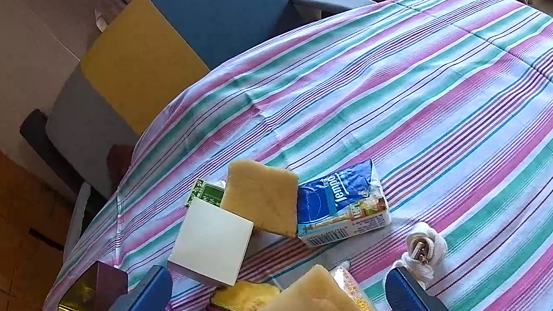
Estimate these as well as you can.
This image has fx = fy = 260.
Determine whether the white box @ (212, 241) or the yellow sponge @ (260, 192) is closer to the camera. white box
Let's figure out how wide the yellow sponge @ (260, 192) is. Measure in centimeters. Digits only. 6.1
